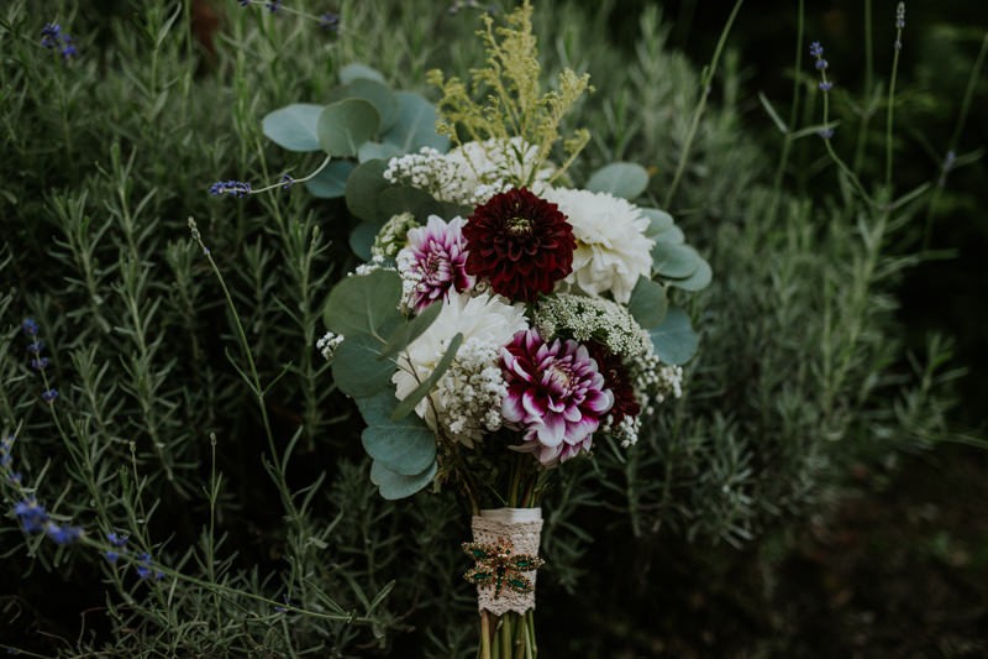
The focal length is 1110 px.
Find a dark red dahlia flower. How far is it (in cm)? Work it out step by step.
Location: (519, 245)
Edges: (473, 212), (563, 277)
Span in the image = sqrt((563 - 473)**2 + (277 - 212)**2) = 111 px
Real span ~ 8.3 cm
Depth = focal length * real span / span in the image = 1110 * 8.3 / 111 = 83.0 cm
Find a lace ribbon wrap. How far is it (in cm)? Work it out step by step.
Location: (520, 545)
Edges: (504, 613), (510, 508)
Span in the image = sqrt((510 - 504)**2 + (613 - 508)**2) = 105 px
Real span ~ 8.2 cm
Depth = focal length * real span / span in the image = 1110 * 8.2 / 105 = 86.7 cm
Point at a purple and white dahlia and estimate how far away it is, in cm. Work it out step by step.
Location: (552, 396)
Edges: (530, 329), (573, 455)
Span in the image = sqrt((573 - 530)**2 + (455 - 329)**2) = 133 px
Real span ~ 9.8 cm
Depth = focal length * real span / span in the image = 1110 * 9.8 / 133 = 81.8 cm
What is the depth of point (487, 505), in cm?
89.7
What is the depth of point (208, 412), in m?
1.069
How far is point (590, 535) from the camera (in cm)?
118.8
